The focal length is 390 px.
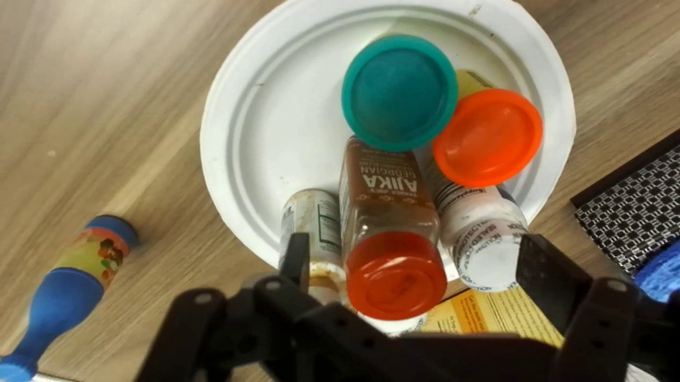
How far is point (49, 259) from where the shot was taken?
0.975ft

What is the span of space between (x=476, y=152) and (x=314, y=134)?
0.320 feet

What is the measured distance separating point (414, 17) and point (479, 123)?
6.2cm

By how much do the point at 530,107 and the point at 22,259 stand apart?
0.36 metres

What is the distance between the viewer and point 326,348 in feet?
0.28

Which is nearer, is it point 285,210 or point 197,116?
point 197,116

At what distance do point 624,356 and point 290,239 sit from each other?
0.10 metres

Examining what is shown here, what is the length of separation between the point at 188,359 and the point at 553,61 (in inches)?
8.31

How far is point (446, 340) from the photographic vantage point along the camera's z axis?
0.312ft

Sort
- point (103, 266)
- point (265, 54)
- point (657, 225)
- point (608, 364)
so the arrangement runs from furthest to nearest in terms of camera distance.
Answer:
point (103, 266) → point (657, 225) → point (265, 54) → point (608, 364)

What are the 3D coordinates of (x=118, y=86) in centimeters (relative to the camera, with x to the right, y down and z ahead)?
(-12.7, -6.1, 22.1)

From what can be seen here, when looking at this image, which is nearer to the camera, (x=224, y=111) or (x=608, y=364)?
(x=608, y=364)

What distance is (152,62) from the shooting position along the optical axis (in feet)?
0.70

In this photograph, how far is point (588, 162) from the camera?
0.859 ft

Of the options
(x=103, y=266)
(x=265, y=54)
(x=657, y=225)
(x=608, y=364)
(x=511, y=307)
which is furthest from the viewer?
(x=511, y=307)

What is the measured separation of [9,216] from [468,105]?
30.9cm

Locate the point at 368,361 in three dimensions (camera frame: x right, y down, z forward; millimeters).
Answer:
(5, 34, 79)

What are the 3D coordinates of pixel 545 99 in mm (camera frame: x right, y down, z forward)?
(111, -52, 214)

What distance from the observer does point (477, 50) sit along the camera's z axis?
8.17 inches

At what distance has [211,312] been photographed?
0.10 meters

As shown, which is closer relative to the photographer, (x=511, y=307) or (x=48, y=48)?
(x=48, y=48)

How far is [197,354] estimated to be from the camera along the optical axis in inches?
3.40

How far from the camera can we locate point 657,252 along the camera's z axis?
0.22 metres
